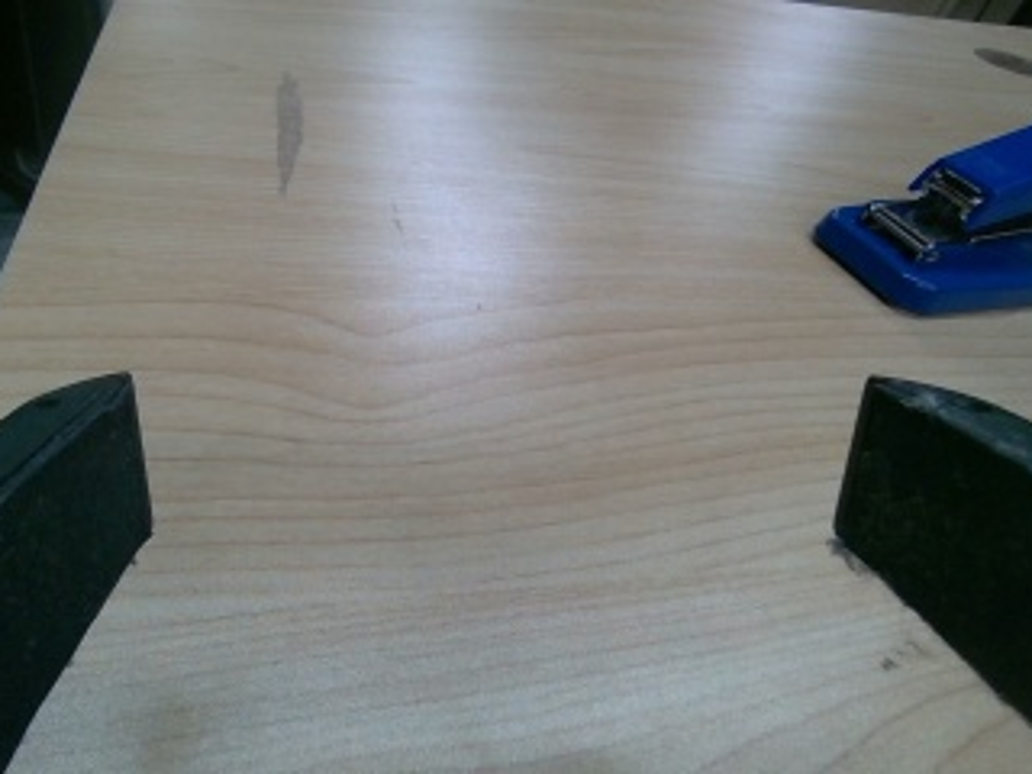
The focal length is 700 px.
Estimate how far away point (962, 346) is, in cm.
21.5
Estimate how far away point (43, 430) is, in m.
0.075
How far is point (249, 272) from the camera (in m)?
0.189
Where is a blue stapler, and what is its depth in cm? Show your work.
Pixel: (982, 246)
Opposite edges: (956, 154), (971, 311)
Apparent size = √((971 - 956)² + (311 - 154)²) = 158 px
True size ≈ 5.1 cm
Depth = focal length × true size / apparent size = 700 × 5.1 / 158 = 22.6 cm
